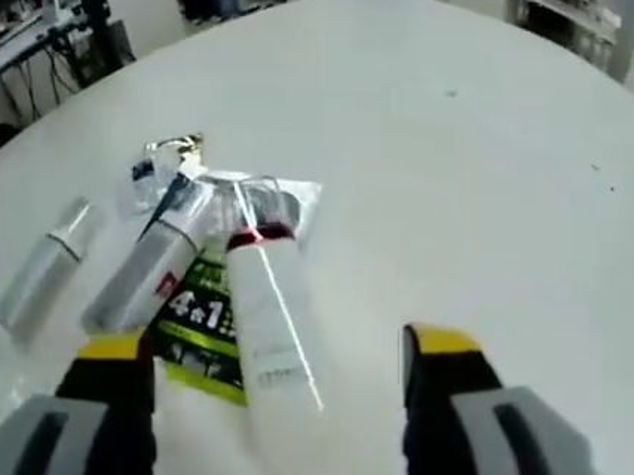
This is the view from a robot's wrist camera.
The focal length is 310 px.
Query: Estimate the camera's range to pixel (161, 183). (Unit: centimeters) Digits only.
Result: 22.9
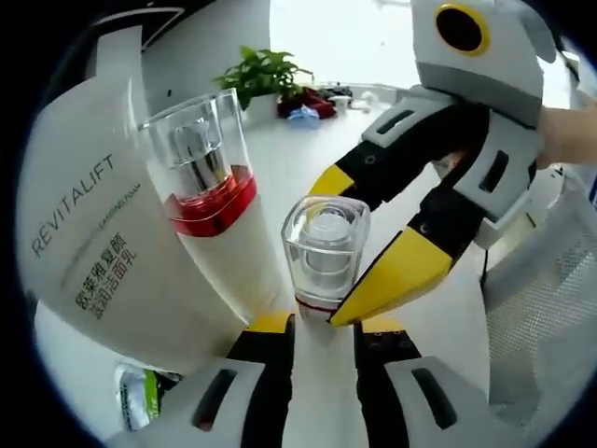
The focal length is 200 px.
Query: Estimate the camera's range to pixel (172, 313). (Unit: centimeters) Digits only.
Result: 4.6
